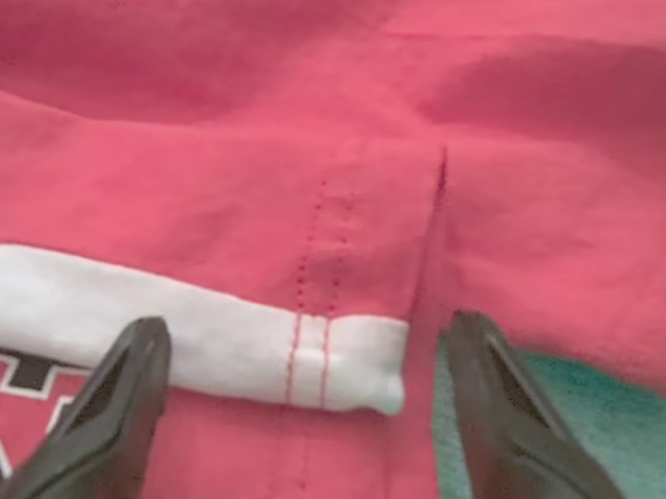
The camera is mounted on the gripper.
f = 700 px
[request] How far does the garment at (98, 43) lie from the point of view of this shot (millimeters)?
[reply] Approximately 158mm.
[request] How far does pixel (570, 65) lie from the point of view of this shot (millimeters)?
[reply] Approximately 144mm.
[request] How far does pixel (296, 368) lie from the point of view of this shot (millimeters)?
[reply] Approximately 105mm.
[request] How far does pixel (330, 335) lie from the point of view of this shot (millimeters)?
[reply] Approximately 107mm.
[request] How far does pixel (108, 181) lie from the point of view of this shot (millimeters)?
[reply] Approximately 125mm.
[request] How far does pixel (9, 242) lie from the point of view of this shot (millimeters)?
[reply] Approximately 118mm.
